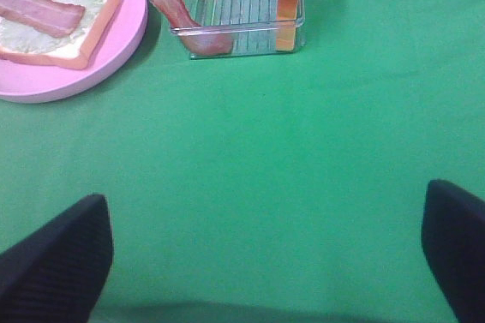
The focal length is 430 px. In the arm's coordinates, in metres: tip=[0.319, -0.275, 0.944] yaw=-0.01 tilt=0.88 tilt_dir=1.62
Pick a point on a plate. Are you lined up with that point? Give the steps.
Plate: at (14, 82)
Where the gripper would land if lowered straight down: (272, 297)
Error right in the image ≈ -0.262 m
Error up in the image ≈ 0.210 m
Image right, in the arm's axes = (cos(yaw), sin(yaw)) = (cos(-0.01), sin(-0.01)) = (1.000, -0.010)
Image up, in the arm's axes = (-sin(yaw), cos(yaw)) = (0.010, 1.000)
Move = error right × image right + error up × image up = -0.262 × (1.000, -0.010) + 0.210 × (0.010, 1.000) = (-0.260, 0.213) m
New position = tip + move = (0.319, -0.275) + (-0.260, 0.213) = (0.059, -0.062) m
Distance to move = √((-0.260)² + 0.213²) = 0.336 m
Lined up (within 0.02 m)? 0.336 ≥ 0.02, so no
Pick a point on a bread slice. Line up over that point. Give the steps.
Bread slice: at (73, 55)
Where the gripper would land if lowered straight down: (272, 297)
Error right in the image ≈ -0.196 m
Error up in the image ≈ 0.228 m
Image right, in the arm's axes = (cos(yaw), sin(yaw)) = (cos(-0.01), sin(-0.01)) = (1.000, -0.010)
Image up, in the arm's axes = (-sin(yaw), cos(yaw)) = (0.010, 1.000)
Move = error right × image right + error up × image up = -0.196 × (1.000, -0.010) + 0.228 × (0.010, 1.000) = (-0.194, 0.230) m
New position = tip + move = (0.319, -0.275) + (-0.194, 0.230) = (0.125, -0.045) m
Distance to move = √((-0.194)² + 0.230²) = 0.301 m
Already lined up (within 0.02 m)? 0.301 ≥ 0.02, so no
